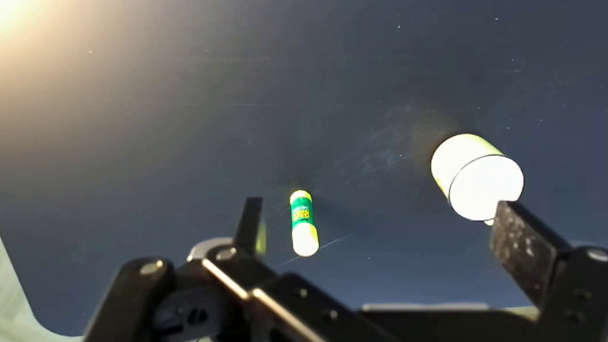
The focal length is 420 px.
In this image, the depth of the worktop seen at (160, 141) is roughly 57 centimeters.
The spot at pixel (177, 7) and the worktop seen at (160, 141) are 17 centimeters apart.
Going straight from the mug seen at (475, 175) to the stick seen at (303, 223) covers 22 centimeters.
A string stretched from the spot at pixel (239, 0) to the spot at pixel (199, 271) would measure 45 centimeters.
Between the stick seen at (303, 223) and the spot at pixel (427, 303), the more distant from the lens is the spot at pixel (427, 303).
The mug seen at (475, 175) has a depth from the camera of 52 centimeters.
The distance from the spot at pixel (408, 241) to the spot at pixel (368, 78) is 27 centimeters.
